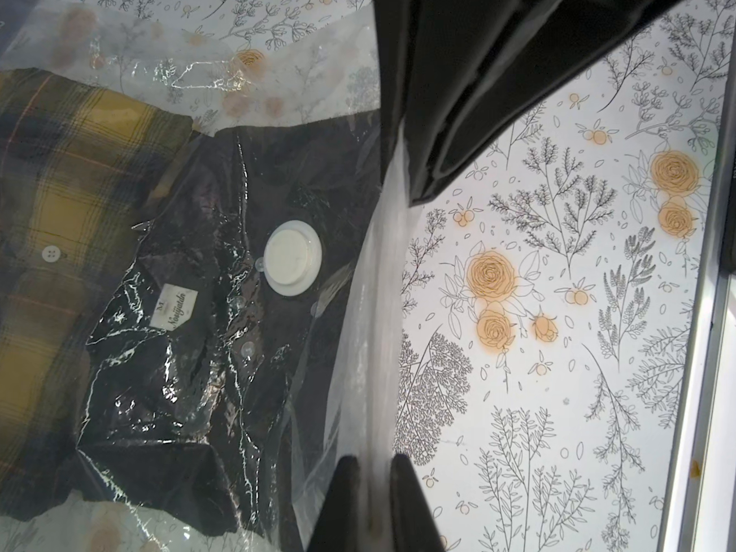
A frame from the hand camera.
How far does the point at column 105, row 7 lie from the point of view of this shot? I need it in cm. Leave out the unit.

39.8

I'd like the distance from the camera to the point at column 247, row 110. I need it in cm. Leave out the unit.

35.9

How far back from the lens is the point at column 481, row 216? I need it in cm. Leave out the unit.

32.1

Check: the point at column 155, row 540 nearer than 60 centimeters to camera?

yes

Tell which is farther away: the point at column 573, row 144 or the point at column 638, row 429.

point at column 573, row 144

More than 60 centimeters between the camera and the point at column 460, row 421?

no

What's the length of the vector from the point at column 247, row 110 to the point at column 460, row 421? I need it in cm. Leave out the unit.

31.9

